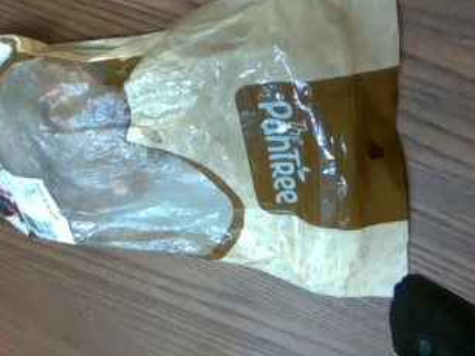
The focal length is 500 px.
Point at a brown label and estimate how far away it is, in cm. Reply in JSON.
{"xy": [319, 124], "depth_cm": 19.9}
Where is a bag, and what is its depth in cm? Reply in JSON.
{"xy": [192, 140], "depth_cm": 21.4}
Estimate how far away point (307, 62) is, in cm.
19.0
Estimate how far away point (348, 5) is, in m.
0.19
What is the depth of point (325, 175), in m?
0.21
